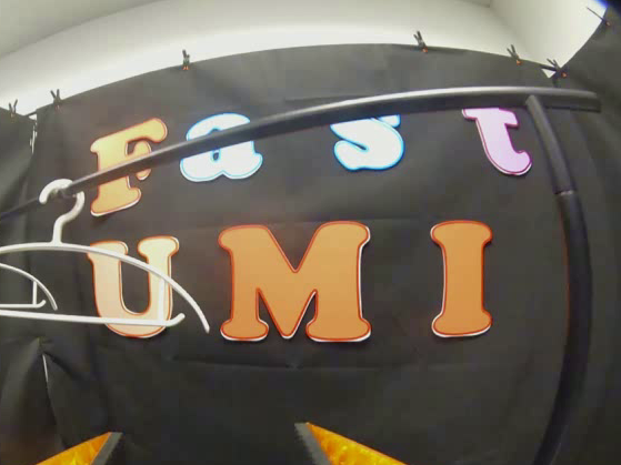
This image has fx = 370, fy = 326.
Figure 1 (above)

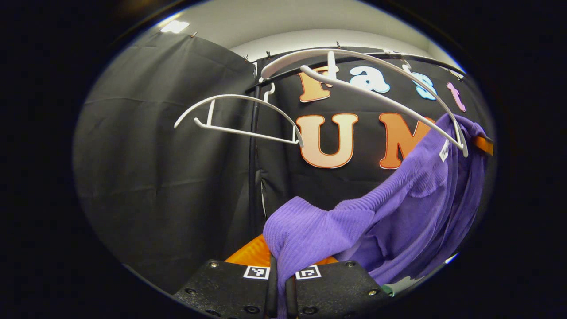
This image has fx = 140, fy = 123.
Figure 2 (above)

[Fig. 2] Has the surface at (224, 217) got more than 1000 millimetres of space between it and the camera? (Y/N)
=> N.
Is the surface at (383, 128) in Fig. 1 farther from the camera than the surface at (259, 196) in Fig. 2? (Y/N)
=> Y.
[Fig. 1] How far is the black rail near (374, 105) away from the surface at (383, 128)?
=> 750 millimetres.
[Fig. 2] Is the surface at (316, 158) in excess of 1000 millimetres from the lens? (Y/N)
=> N.
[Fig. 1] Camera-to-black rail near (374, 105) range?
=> 262 millimetres.
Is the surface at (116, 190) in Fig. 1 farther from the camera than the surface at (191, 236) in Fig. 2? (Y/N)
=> Y.
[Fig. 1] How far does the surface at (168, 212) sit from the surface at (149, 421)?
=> 710 millimetres.
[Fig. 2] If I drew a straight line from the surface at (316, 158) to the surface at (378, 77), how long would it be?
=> 681 millimetres.
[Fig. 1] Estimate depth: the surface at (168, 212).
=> 962 millimetres.
